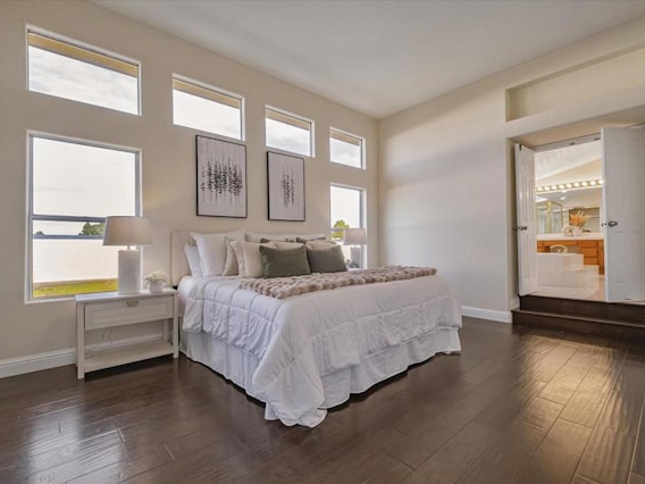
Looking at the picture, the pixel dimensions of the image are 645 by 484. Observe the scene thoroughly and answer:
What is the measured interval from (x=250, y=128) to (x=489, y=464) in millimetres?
3910

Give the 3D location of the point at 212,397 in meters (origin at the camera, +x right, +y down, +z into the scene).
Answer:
(-0.74, 1.05, 2.17)

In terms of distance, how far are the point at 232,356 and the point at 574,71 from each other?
4.86 meters

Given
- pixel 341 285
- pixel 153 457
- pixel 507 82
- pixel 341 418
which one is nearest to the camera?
pixel 153 457

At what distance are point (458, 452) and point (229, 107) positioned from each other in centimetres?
401

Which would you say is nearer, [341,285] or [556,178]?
[341,285]

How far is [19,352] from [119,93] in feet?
8.06

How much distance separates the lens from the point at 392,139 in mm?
5574

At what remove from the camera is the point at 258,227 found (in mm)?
4092

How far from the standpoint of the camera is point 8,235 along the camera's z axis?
2541 mm

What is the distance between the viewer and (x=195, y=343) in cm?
288

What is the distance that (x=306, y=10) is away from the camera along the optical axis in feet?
10.00

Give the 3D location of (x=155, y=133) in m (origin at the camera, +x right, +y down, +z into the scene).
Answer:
(-1.72, -1.11, 3.28)

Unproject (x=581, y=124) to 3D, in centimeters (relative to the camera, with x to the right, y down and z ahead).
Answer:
(299, -136, 372)

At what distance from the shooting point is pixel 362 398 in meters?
2.15

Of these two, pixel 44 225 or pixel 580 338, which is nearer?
pixel 44 225

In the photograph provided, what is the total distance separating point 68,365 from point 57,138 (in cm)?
197

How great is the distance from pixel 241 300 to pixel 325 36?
2.94 meters

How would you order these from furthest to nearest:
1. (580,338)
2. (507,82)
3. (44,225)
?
(507,82) > (580,338) > (44,225)

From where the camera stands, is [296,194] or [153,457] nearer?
[153,457]

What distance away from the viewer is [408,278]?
281 cm

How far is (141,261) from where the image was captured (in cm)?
316

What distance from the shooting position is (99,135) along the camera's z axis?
116 inches
